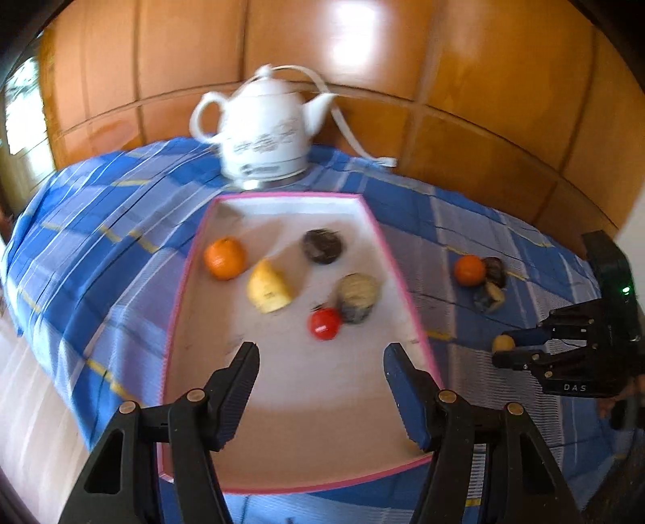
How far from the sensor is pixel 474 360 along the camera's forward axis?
20.0cm

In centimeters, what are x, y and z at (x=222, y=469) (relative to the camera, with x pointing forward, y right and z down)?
(12.0, -6.5, 12.5)

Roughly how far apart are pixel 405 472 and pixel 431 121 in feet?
1.808

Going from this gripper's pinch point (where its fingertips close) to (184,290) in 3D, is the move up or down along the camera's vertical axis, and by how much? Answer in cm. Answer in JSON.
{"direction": "up", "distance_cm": 2.7}

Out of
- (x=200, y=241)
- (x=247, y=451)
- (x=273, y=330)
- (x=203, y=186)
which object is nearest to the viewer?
(x=247, y=451)

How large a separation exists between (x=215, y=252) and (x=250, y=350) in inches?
5.39

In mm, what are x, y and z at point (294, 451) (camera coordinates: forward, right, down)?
(137, -18, 114)

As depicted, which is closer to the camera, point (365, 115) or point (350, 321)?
point (350, 321)

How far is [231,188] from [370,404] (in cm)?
35.4

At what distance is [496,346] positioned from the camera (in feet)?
0.628

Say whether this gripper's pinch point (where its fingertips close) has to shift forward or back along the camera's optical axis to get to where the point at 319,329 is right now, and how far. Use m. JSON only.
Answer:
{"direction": "forward", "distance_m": 0.052}

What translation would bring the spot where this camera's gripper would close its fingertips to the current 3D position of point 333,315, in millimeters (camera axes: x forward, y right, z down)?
(57, 11, -9)

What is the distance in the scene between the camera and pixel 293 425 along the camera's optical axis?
0.150 m

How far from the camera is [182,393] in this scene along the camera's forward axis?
15.0cm

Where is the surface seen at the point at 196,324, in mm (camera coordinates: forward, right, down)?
(193, -106, 37)

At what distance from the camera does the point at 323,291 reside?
0.232 metres

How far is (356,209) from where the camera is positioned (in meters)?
0.305

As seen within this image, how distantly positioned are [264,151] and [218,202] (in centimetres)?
10.6

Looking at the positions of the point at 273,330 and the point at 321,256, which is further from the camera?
the point at 321,256

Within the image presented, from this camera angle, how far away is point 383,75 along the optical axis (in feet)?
1.128

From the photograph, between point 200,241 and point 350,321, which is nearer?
point 350,321

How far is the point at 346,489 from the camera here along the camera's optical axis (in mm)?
123

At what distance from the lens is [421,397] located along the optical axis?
0.074m

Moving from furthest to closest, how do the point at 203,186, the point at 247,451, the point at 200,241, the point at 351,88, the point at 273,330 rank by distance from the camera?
the point at 351,88, the point at 203,186, the point at 200,241, the point at 273,330, the point at 247,451

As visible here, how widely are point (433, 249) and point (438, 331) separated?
13.4 cm

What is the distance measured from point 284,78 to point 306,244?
41.9cm

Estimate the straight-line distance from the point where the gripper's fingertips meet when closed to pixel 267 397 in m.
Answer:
0.069
